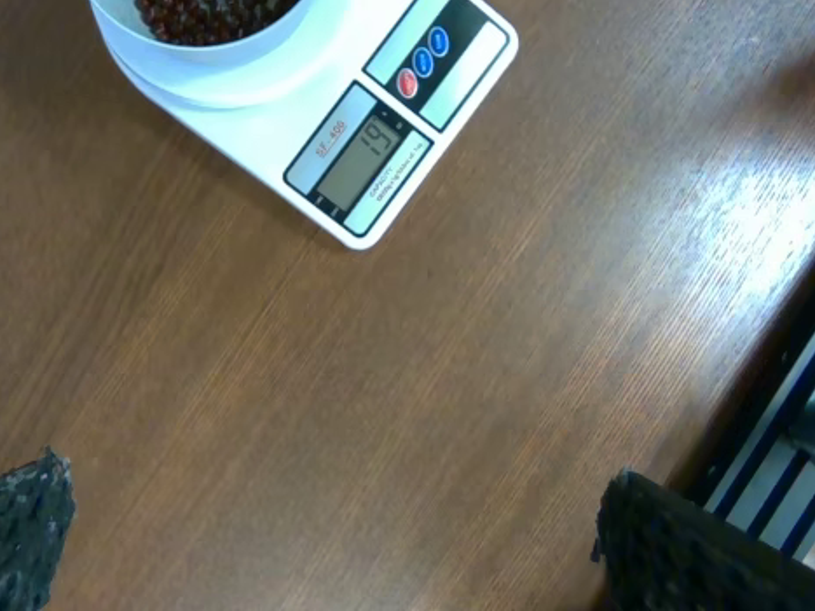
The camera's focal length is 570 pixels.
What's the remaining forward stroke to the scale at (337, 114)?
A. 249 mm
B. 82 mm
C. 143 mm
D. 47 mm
A
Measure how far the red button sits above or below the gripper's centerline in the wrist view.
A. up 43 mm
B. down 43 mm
A
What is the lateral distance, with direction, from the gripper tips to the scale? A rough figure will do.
left 4 mm
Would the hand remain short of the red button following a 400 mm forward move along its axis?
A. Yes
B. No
B
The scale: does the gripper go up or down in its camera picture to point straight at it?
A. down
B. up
B
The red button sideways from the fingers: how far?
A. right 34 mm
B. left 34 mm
A
